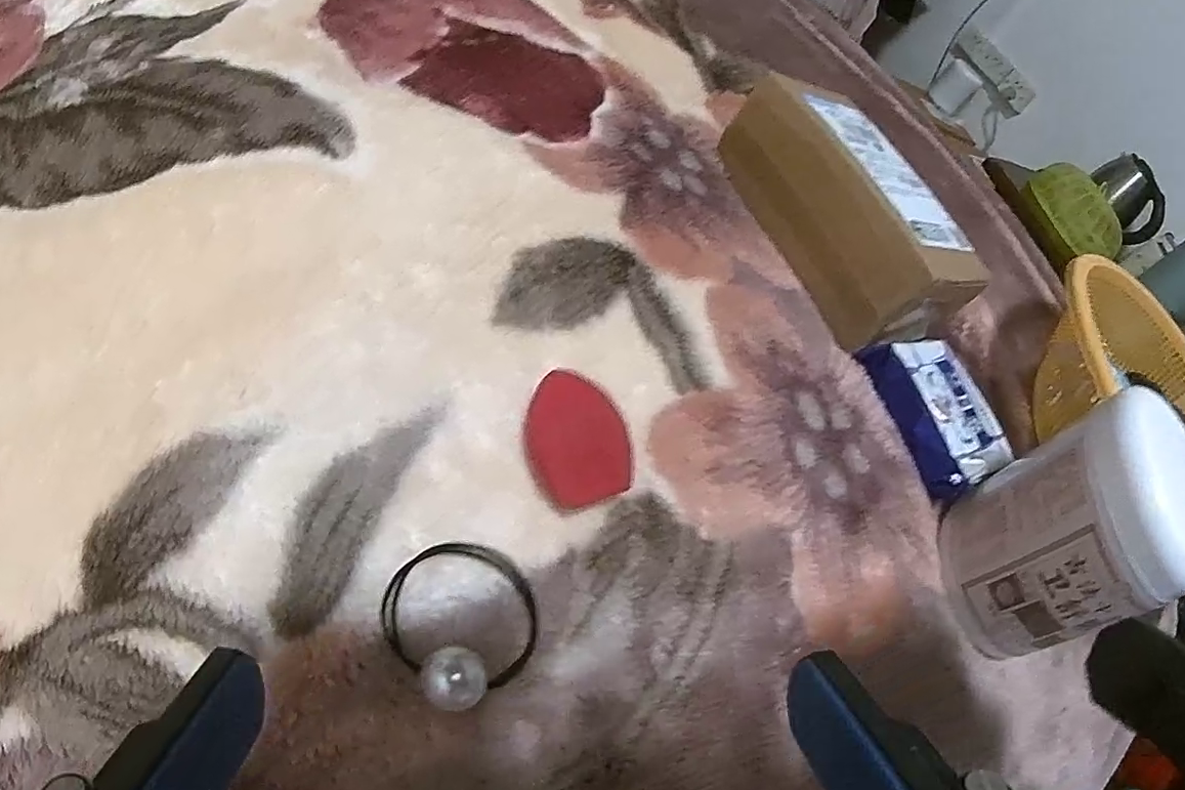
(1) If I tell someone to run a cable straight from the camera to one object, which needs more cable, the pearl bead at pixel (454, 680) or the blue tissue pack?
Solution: the blue tissue pack
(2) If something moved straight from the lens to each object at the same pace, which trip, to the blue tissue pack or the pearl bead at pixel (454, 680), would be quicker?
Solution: the pearl bead
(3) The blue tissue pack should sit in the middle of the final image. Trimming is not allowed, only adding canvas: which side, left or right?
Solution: right
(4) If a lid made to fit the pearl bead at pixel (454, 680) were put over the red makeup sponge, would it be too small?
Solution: yes
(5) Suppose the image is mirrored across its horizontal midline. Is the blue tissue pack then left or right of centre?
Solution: right
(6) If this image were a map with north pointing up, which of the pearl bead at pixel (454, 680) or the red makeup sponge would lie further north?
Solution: the red makeup sponge
